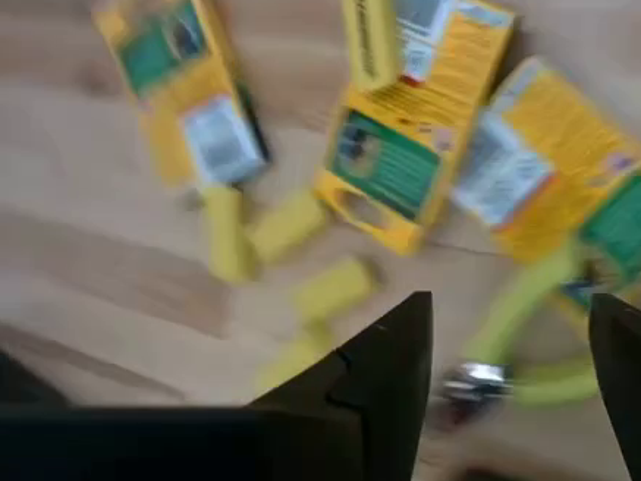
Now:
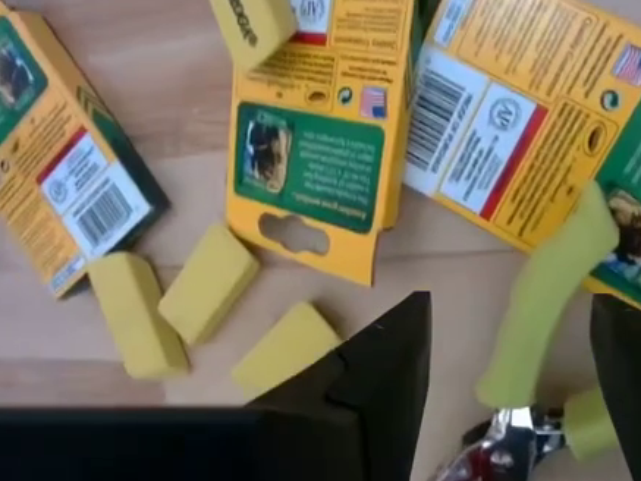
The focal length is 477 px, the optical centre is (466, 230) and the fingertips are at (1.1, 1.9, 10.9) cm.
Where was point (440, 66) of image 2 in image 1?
[492, 126]
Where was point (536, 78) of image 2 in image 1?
[553, 152]
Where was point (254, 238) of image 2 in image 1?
[331, 203]
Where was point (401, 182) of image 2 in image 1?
[446, 195]
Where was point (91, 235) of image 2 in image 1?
[209, 166]
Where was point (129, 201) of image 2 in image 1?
[245, 151]
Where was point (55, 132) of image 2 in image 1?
[203, 87]
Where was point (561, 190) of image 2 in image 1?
[554, 228]
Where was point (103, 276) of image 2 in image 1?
[210, 198]
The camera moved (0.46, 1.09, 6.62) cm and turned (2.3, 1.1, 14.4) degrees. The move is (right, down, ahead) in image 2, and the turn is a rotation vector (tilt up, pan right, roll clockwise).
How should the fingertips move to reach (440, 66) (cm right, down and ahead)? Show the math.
Match in image 1: (492, 126)
Lens distortion: small
With the camera's turn undone = (492, 126) rotated by (-2.3, -1.1, -14.4) degrees = (459, 144)
Shift in y = 144 − 66 = 78 px
Pixels from centre = 144 − 230 = -86 px
Depth = (focal length × move down − pixels from centre × move ahead) / shift = (477 × 1.09 − (-86) × 6.62) / 78 = (519.93 − (-569.32)) / 78 = 1089.25 / 78 = 14.0 cm
Right of the camera = (x − centre x) × depth / focal length = (440 − 466) × 14.0 / 477 = -0.8 cm
Down from the camera = (y − centre y) × depth / focal length = (66 − 230) × 14.0 / 477 = -4.8 cm
Offset = (right, down, depth) − fingertips = (-0.8, -4.8, 14.0) − (1.1, 1.9, 10.9) = (-1.9, -6.7, 3.1) cm
Between the fingers? no
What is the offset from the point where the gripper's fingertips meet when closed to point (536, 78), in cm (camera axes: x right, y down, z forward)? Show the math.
Match in image 1: (553, 152)
Lens distortion: small
With the camera's turn undone = (553, 152) rotated by (-2.3, -1.1, -14.4) degrees = (524, 154)
Shift in y = 154 − 78 = 76 px
Pixels from centre = 154 − 230 = -76 px
Depth = (focal length × move down − pixels from centre × move ahead) / shift = (477 × 1.09 − (-76) × 6.62) / 76 = (519.93 − (-503.12)) / 76 = 1023.05 / 76 = 13.5 cm
Right of the camera = (x − centre x) × depth / focal length = (536 − 466) × 13.5 / 477 = 2.0 cm
Down from the camera = (y − centre y) × depth / focal length = (78 − 230) × 13.5 / 477 = -4.3 cm
Offset = (right, down, depth) − fingertips = (2.0, -4.3, 13.5) − (1.1, 1.9, 10.9) = (0.9, -6.2, 2.6) cm
Between the fingers? no
